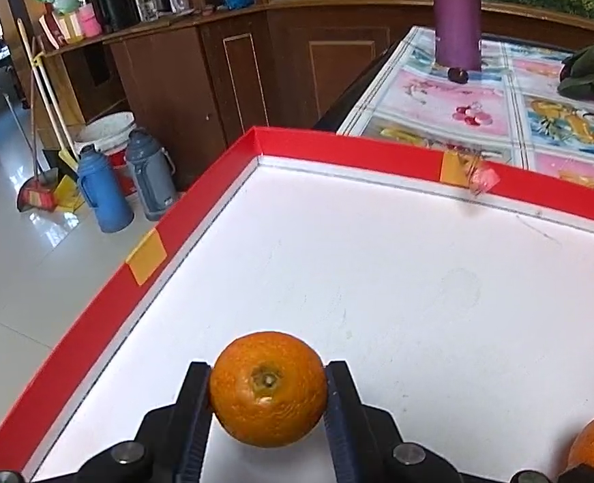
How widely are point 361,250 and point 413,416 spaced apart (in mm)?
95

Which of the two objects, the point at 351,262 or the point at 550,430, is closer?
the point at 550,430

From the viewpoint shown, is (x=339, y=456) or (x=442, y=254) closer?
(x=339, y=456)

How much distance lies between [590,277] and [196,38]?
136.2cm

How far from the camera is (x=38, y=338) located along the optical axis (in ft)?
3.859

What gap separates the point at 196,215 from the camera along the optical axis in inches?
8.78

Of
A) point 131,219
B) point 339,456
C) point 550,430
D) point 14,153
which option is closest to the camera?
point 339,456

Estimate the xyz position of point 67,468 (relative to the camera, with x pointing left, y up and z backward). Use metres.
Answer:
(0.090, -0.089, -0.129)

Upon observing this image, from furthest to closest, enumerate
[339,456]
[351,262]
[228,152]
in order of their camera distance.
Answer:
[228,152], [351,262], [339,456]

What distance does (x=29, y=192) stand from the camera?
6.018 ft

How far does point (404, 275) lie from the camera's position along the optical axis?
19.9 centimetres

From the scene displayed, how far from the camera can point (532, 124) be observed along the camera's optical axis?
1.130 ft

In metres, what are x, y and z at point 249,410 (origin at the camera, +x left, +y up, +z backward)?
(0.011, -0.041, -0.096)

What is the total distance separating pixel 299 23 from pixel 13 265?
1507 millimetres

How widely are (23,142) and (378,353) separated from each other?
3517 millimetres

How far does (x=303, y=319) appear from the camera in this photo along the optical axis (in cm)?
18.2

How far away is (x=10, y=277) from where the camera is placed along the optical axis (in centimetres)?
144.8

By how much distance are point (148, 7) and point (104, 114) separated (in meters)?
0.637

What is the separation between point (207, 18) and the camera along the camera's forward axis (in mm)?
1232

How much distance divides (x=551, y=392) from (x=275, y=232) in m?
0.161

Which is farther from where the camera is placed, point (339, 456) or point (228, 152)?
point (228, 152)

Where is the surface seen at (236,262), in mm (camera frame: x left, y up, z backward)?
(31, -11, -212)

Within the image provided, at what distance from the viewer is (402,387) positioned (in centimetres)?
15.2
